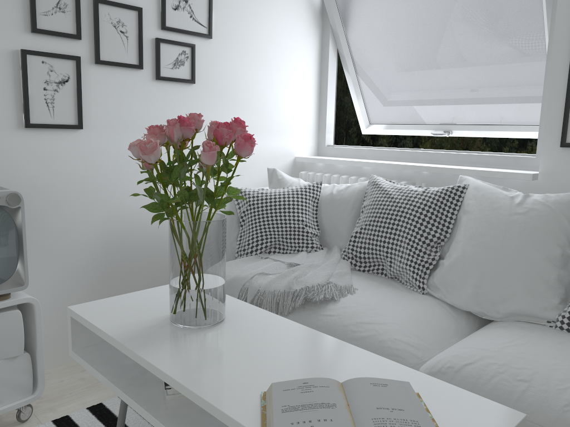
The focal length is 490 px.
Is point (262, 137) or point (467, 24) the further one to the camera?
point (262, 137)

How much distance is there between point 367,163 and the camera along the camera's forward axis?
2735mm

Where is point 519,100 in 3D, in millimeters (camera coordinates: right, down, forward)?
(1248, -601, 2633)

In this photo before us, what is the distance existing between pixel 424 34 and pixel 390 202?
45.5 inches

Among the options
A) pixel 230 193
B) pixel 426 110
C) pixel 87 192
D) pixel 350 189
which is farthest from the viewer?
pixel 426 110

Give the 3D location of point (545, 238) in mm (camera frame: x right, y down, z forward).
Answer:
(904, 88, 1714)

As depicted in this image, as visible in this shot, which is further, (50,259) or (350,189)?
(350,189)

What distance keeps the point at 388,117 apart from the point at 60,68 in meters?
2.02

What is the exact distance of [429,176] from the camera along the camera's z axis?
101 inches

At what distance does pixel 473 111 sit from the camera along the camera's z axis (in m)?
2.84

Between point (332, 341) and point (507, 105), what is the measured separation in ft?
6.49

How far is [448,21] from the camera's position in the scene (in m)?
2.63

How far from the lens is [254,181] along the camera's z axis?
2906 millimetres

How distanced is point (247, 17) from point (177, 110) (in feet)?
2.28

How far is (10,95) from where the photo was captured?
1948 mm

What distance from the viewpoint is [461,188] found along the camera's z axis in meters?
2.08

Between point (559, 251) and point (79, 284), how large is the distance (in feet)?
6.45

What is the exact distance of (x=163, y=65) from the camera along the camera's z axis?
239 cm

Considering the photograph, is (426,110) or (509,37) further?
(426,110)

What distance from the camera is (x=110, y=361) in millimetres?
1475

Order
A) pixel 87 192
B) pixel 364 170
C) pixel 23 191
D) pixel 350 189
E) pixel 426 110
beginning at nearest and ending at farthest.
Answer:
pixel 23 191 < pixel 87 192 < pixel 350 189 < pixel 364 170 < pixel 426 110

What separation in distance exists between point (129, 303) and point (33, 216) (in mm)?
798

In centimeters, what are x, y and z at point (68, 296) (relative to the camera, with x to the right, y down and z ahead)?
(-97, 37, 222)
